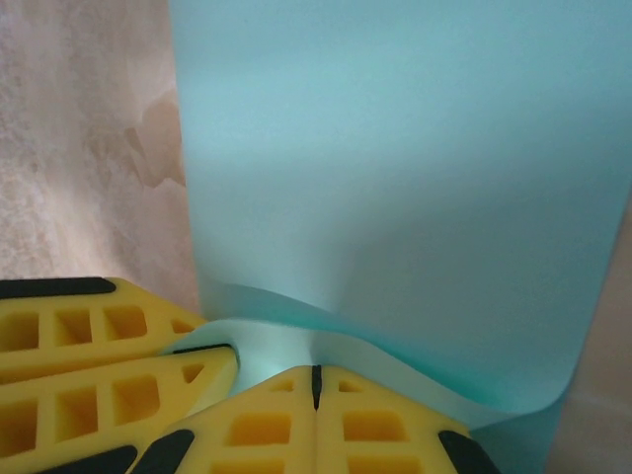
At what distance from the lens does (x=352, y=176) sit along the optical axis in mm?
77

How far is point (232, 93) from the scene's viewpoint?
9.5 cm

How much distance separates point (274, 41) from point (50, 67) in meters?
0.15

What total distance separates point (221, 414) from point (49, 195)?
206 millimetres

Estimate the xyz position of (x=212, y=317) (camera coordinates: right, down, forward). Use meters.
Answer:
(-0.033, 0.024, 0.124)

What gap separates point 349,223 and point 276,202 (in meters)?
0.02

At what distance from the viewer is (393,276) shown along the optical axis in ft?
0.25

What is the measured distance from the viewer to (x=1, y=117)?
247mm

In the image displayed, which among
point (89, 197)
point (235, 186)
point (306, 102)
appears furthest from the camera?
point (89, 197)

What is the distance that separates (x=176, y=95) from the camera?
4.39 inches

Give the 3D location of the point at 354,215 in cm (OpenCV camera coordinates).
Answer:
(0.8, -0.5, 7.9)

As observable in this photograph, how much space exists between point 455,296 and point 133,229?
12.7 cm

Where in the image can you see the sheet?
(395,148)

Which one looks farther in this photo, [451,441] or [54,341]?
[54,341]

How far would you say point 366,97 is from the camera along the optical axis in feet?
0.23

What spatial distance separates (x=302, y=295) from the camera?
3.70 inches

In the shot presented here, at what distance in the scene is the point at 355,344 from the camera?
0.09m

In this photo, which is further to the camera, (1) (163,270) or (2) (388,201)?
(1) (163,270)
